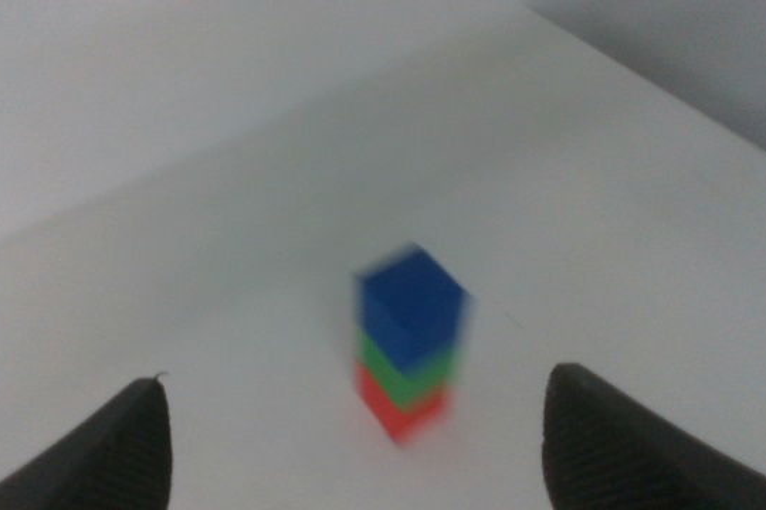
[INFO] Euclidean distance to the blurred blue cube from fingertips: 28 cm
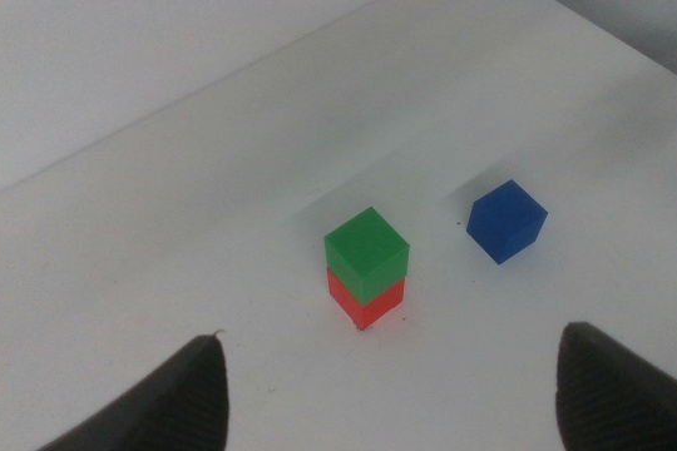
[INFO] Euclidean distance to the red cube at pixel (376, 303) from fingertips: 38 cm
